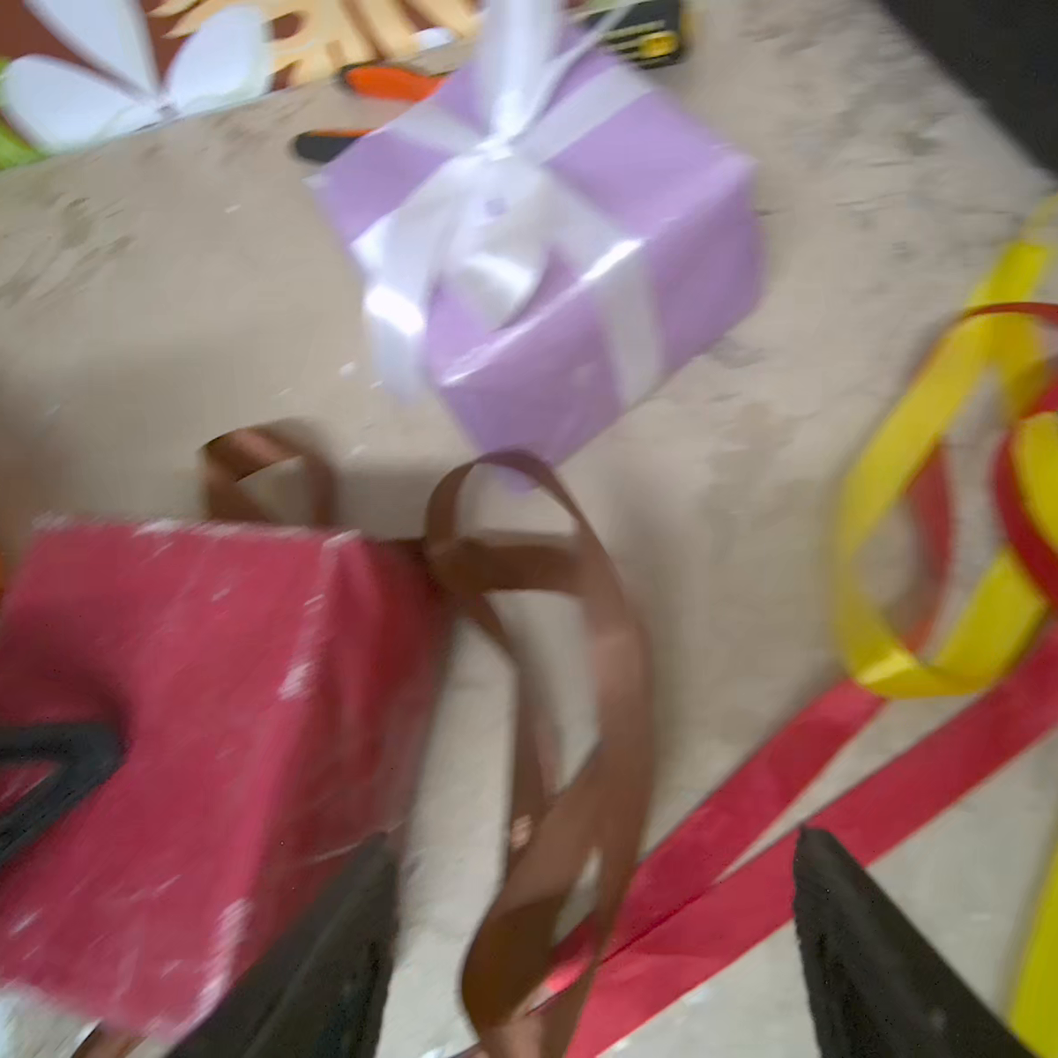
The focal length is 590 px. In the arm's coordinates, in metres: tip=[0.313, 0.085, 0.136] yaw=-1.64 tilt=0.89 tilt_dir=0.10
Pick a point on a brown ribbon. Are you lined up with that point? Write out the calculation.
Brown ribbon: pixel (575, 824)
Where the gripper would land if lowered vertically: (667, 834)
Gap right in the image ≈ -0.032 m
Gap up in the image ≈ 0.003 m
Image right, in the arm's axes = (cos(yaw), sin(yaw)) = (cos(-1.64), sin(-1.64)) = (-0.069, -0.998)
Image up, in the arm's axes = (-sin(yaw), cos(yaw)) = (0.998, -0.069)
Move = gap right × image right + gap up × image up = -0.032 × (-0.069, -0.998) + 0.003 × (0.998, -0.069) = (0.005, 0.032) m
Goal = tip + move = (0.313, 0.085) + (0.005, 0.032) = (0.318, 0.117) m
Length of the move = √(0.005² + 0.032²) = 0.032 m
Lined up (within 0.02 m)? 0.032 ≥ 0.02, so no
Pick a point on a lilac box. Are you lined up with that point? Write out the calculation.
Lilac box: pixel (534, 383)
Where the gripper would land if lowered vertically: (667, 834)
Gap right in the image ≈ -0.037 m
Gap up in the image ≈ 0.139 m
Image right, in the arm's axes = (cos(yaw), sin(yaw)) = (cos(-1.64), sin(-1.64)) = (-0.069, -0.998)
Image up, in the arm's axes = (-sin(yaw), cos(yaw)) = (0.998, -0.069)
Move = gap right × image right + gap up × image up = -0.037 × (-0.069, -0.998) + 0.139 × (0.998, -0.069) = (0.141, 0.027) m
Goal = tip + move = (0.313, 0.085) + (0.141, 0.027) = (0.454, 0.112) m
Length of the move = √(0.141² + 0.027²) = 0.144 m
Lined up (within 0.02 m)? 0.144 ≥ 0.02, so no
